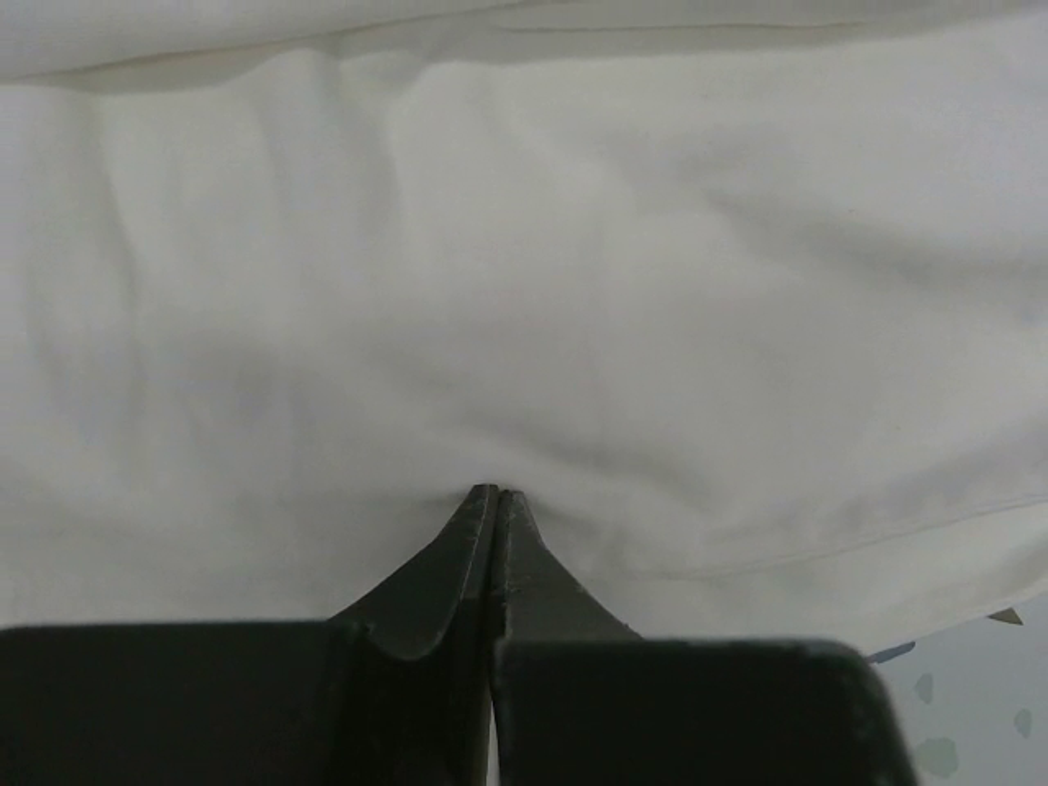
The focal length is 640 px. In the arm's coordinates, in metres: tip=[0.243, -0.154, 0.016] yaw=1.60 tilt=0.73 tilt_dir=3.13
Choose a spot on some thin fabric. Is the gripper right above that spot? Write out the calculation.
Thin fabric: pixel (675, 269)
Spot straight below the gripper: (499, 501)
Gap right in the image ≈ 0.041 m
Gap up in the image ≈ 0.055 m
Image right, in the arm's axes = (cos(yaw), sin(yaw)) = (cos(1.60), sin(1.60)) = (-0.029, 1.000)
Image up, in the arm's axes = (-sin(yaw), cos(yaw)) = (-1.000, -0.029)
Move = gap right * image right + gap up * image up = 0.041 * (-0.029, 1.000) + 0.055 * (-1.000, -0.029) = (-0.056, 0.039) m
New position = tip + move = (0.243, -0.154) + (-0.056, 0.039) = (0.187, -0.115) m
Length of the move = sqrt((-0.056)^2 + 0.039^2) = 0.068 m
Lined up (within 0.02 m)? 0.068 >= 0.02, so no
